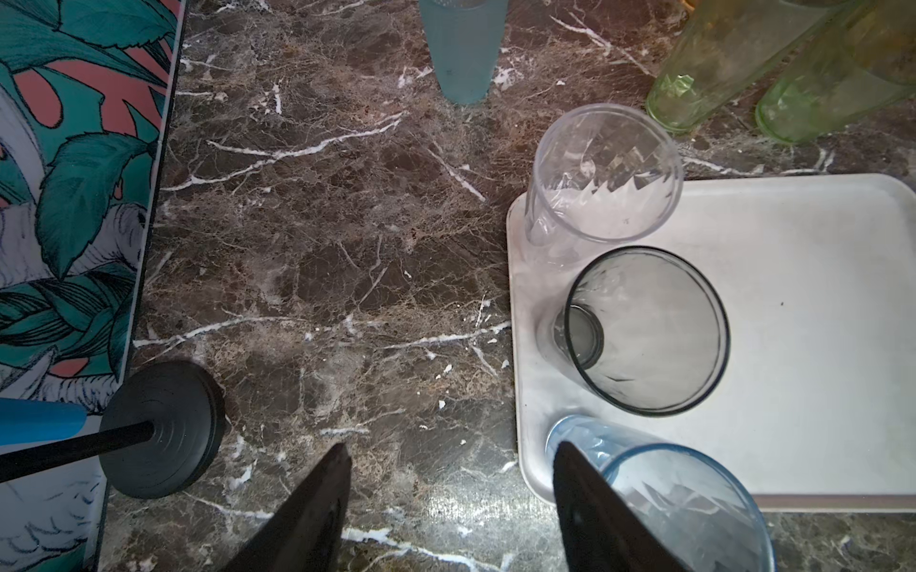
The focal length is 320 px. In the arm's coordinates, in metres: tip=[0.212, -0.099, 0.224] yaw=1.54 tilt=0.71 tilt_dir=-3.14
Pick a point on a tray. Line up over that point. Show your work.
Tray: pixel (817, 306)
Spot straight below the gripper: (457, 391)
Error right in the image ≈ 0.332 m
Error up in the image ≈ 0.069 m
Image right, in the arm's axes = (cos(yaw), sin(yaw)) = (cos(1.54), sin(1.54)) = (0.031, 1.000)
Image up, in the arm's axes = (-sin(yaw), cos(yaw)) = (-1.000, 0.031)
Move = error right × image right + error up × image up = 0.332 × (0.031, 1.000) + 0.069 × (-1.000, 0.031) = (-0.059, 0.334) m
Goal = tip + move = (0.212, -0.099) + (-0.059, 0.334) = (0.153, 0.235) m
Distance to move = √((-0.059)² + 0.334²) = 0.339 m
Already lined up (within 0.02 m)? 0.339 ≥ 0.02, so no
